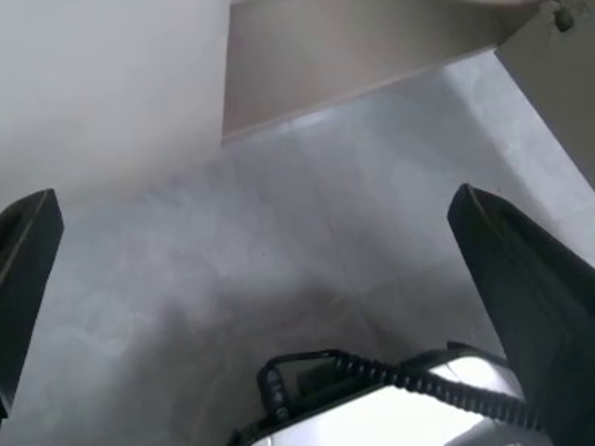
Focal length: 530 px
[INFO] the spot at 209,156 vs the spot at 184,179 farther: the spot at 184,179
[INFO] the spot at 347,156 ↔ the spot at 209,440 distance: 42 cm
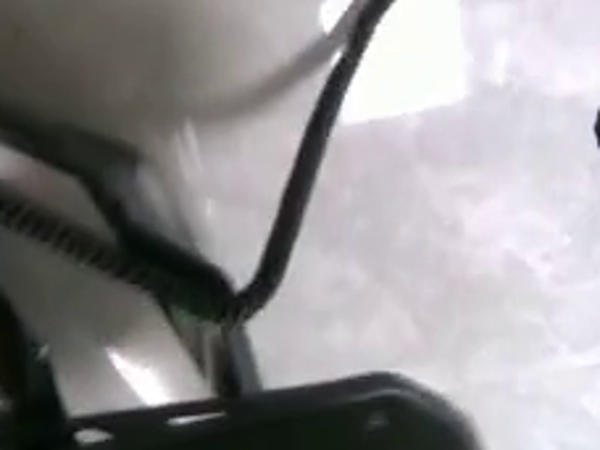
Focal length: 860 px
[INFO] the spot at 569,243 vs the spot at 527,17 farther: the spot at 569,243
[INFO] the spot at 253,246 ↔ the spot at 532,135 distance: 28 cm
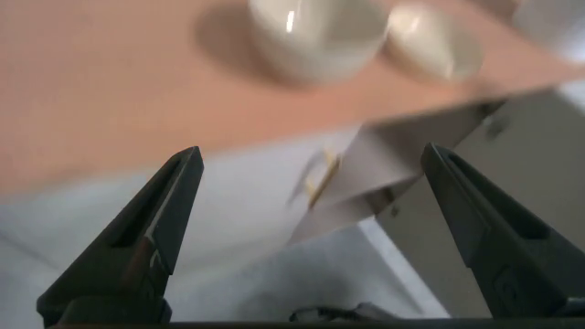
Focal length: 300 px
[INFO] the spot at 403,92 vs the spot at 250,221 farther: the spot at 250,221
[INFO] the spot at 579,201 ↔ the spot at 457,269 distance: 35 cm
